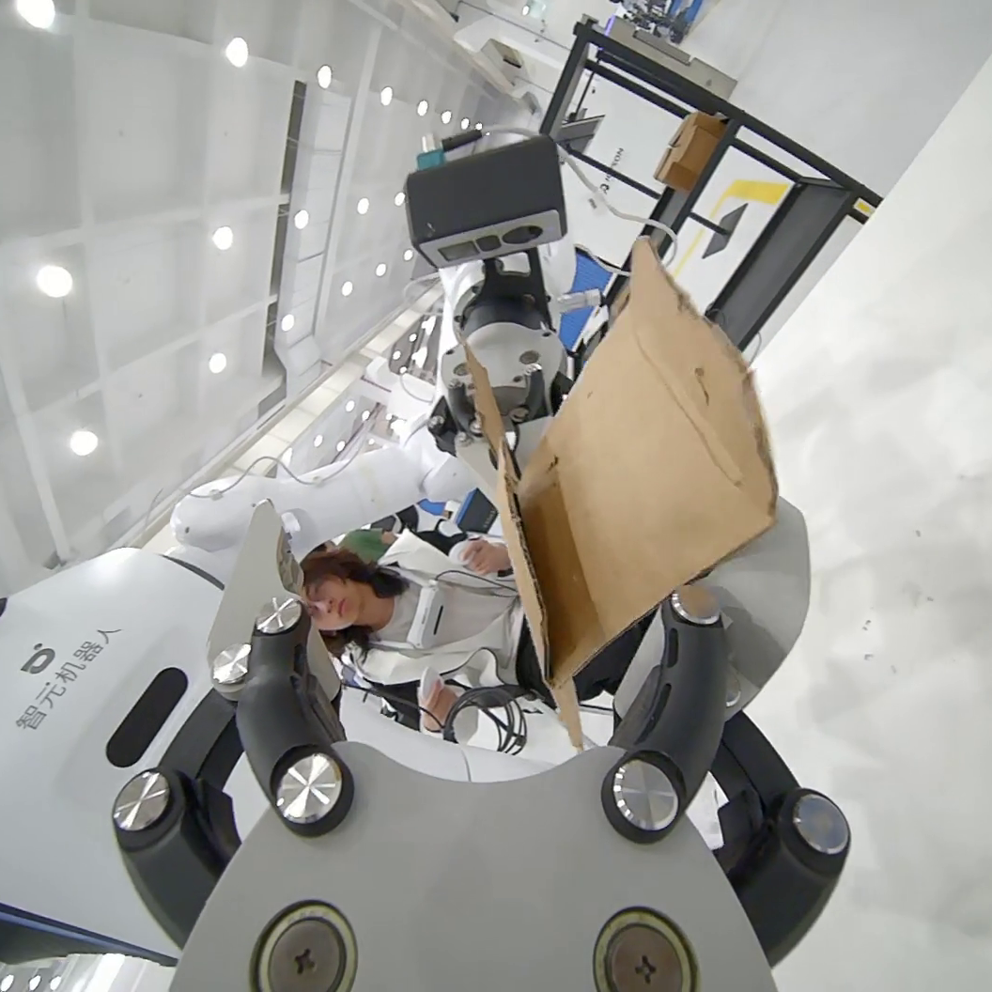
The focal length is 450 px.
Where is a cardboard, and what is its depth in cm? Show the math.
Location: (700, 132)
Endpoints: (670, 186), (708, 114)
Size in the image = sqrt((708 - 670)**2 + (186 - 114)**2) = 81 px
Real size ~ 17.7 cm
Depth = focal length * real size / size in the image = 450 * 17.7 / 81 = 98.3 cm
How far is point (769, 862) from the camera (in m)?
0.06
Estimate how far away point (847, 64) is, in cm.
178.3
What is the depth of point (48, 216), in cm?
254.5
